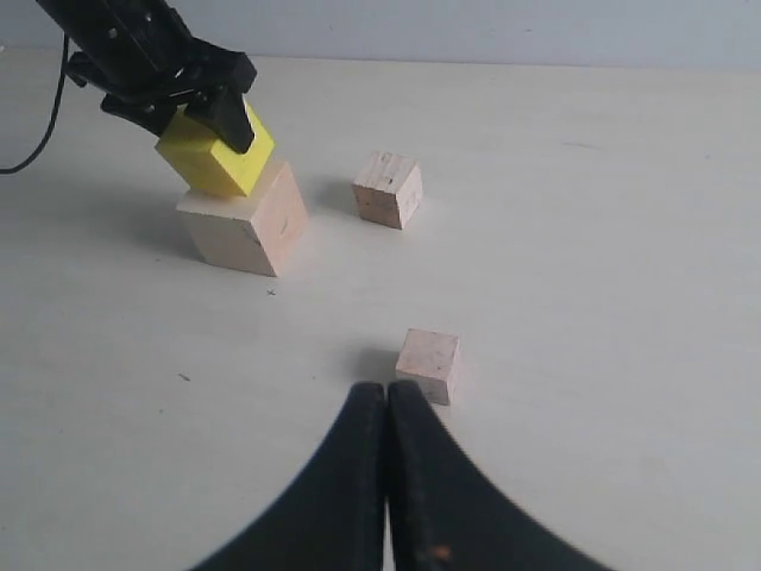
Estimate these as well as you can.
Prompt: Swinging the camera right or left: which one points it more away from the yellow cube seen at (188, 145)?
a: right
b: left
Response: a

Prompt: For the yellow cube seen at (188, 145) to have a larger x coordinate than the pale wood cube seen at (389, 183), which way must the x-axis increase across the image: right or left?
a: left
b: right
Response: a

